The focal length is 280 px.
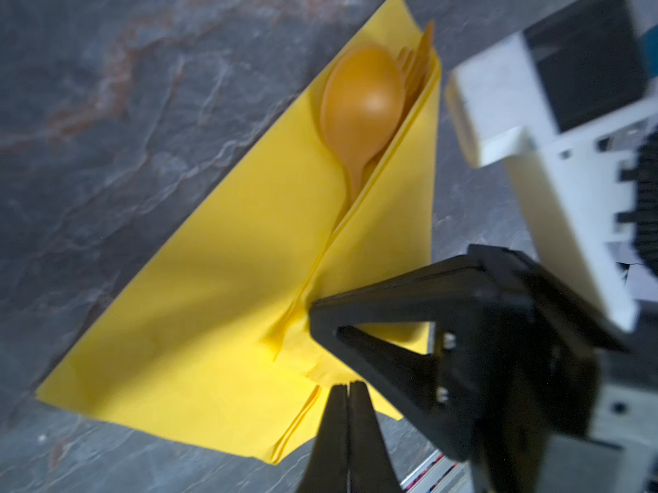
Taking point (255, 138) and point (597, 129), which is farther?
point (255, 138)

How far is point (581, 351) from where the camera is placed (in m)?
0.07

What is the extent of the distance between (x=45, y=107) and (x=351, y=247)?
0.11 m

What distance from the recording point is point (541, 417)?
7.0 cm

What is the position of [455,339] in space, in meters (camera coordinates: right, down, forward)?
(0.044, 0.030, 0.094)

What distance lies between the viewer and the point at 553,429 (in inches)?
2.59

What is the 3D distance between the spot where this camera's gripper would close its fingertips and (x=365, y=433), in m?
0.03

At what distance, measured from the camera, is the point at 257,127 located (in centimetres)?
11.0

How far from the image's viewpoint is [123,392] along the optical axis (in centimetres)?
10.4

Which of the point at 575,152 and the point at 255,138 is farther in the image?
the point at 255,138

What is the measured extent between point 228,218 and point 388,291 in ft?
0.23

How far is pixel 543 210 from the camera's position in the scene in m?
0.09

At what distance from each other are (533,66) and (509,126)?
1.6 cm

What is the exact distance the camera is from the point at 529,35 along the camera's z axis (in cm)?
7.6

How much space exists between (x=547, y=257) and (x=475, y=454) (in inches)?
2.85

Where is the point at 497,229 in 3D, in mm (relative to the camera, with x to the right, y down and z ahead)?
(137, -13, 218)

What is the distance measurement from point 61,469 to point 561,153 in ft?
0.63

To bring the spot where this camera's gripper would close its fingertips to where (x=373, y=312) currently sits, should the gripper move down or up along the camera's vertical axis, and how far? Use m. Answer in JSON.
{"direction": "up", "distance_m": 0.025}

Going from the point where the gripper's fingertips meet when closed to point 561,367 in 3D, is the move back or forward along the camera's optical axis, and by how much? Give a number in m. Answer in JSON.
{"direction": "back", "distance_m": 0.020}

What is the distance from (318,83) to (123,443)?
155mm

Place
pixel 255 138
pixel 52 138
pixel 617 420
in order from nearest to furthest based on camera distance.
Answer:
pixel 617 420
pixel 52 138
pixel 255 138

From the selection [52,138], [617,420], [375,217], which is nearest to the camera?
[617,420]

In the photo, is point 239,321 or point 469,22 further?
point 469,22

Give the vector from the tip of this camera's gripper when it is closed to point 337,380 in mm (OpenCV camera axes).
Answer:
(1, 18, 55)

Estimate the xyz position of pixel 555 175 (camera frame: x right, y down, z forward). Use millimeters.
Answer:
(67, -20, 78)

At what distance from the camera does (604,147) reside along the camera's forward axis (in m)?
0.08

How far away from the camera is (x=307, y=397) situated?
0.15m
